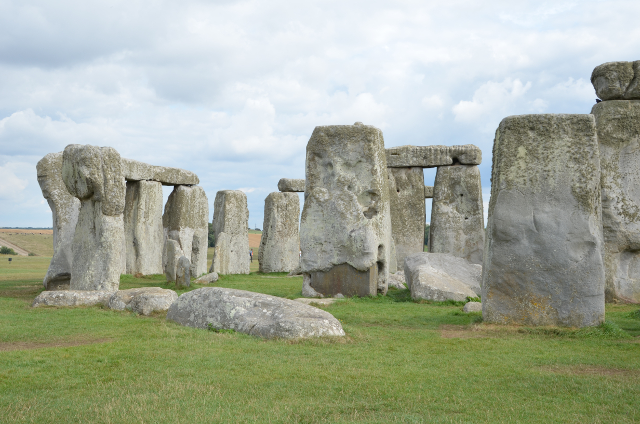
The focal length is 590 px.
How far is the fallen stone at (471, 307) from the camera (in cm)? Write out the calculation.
Endpoints: (463, 307), (481, 306)
Actual size ≈ 31.0 cm
Size in the image = √((481 - 463)² + (307 - 306)²) = 18 px
Distance = focal length × actual size / size in the image = 590 × 31.0 / 18 = 1016.1 cm
